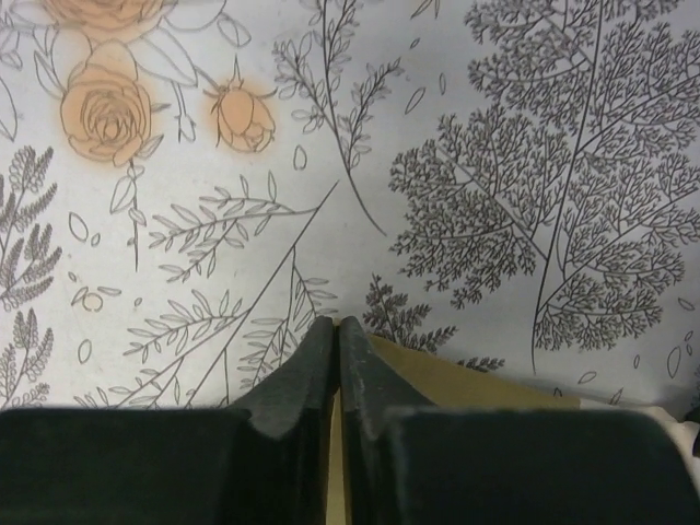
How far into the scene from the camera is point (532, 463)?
0.103 ft

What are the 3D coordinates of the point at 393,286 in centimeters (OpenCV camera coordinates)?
(1.4, 0.8, 15.3)

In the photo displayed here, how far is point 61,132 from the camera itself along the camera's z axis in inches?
5.36

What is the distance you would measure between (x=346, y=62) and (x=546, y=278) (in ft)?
0.309

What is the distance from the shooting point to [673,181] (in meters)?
0.156

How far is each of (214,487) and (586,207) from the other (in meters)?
0.155

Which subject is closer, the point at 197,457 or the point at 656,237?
the point at 197,457

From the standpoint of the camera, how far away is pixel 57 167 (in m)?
0.138

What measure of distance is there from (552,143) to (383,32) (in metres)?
0.063

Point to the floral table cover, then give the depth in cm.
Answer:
(527, 164), 15.1 cm

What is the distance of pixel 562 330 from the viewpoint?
16.2cm

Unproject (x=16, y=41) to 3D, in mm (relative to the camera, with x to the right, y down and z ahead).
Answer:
(-94, -63, 131)

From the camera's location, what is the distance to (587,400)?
0.167 m

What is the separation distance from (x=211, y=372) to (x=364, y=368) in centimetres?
7.4

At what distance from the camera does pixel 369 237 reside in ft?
0.492

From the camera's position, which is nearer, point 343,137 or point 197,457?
point 197,457

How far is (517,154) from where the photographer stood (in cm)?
15.0
